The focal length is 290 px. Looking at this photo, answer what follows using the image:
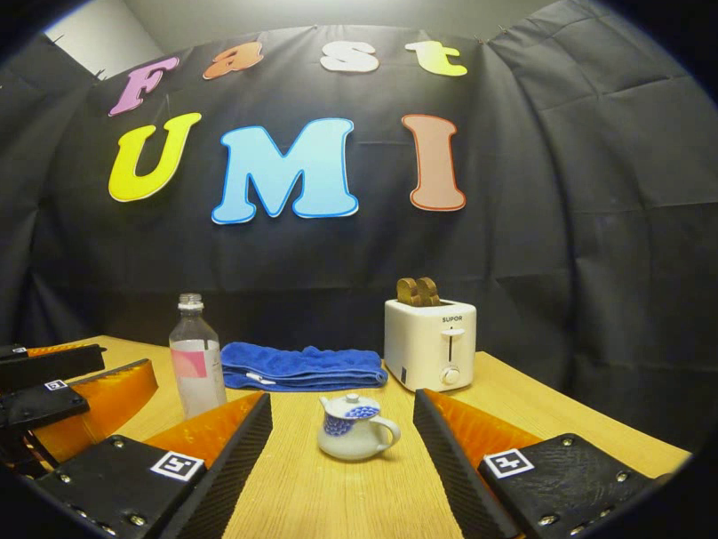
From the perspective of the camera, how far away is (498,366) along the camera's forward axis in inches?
20.51

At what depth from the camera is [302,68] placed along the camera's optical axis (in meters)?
0.692

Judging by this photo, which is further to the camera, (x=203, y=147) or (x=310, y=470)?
(x=203, y=147)

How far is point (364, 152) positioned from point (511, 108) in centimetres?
55.9

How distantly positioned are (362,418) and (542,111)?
0.990m

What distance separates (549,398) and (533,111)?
2.916ft

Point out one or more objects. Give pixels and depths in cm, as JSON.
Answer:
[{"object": "folded blue towel", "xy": [302, 366], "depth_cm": 49.0}, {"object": "white toaster", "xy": [429, 344], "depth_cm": 42.1}, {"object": "small teapot", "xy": [353, 427], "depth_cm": 24.5}]

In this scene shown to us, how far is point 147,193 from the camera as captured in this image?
1.912ft

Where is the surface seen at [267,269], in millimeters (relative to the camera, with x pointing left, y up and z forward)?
(205, 1, 614)

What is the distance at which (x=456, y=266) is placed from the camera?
26.88 inches

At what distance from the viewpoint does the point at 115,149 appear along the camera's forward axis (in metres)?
0.563

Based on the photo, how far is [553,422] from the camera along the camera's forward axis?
25.6cm

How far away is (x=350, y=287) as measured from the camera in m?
0.639

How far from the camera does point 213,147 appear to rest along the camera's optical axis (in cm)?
61.9

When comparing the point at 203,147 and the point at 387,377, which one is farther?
the point at 203,147

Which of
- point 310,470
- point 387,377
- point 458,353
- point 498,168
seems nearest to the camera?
point 310,470

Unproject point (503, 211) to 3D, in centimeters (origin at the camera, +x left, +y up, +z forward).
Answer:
(-39.3, 17.8, 68.9)

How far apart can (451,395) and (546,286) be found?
401 millimetres
